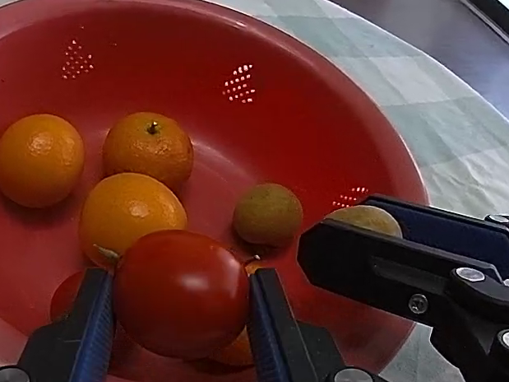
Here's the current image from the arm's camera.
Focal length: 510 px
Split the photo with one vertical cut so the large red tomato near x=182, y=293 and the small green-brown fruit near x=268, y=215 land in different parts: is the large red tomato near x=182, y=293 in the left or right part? left
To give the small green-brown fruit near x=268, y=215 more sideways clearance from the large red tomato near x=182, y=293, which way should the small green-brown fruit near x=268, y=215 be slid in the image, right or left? right
